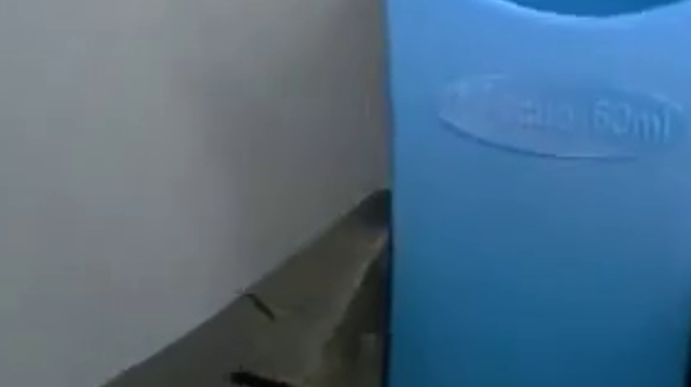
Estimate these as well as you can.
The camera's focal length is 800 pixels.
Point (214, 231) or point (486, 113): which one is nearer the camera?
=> point (486, 113)
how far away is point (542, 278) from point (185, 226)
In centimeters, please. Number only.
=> 5.3
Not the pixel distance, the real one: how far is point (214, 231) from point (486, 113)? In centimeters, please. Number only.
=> 4.8
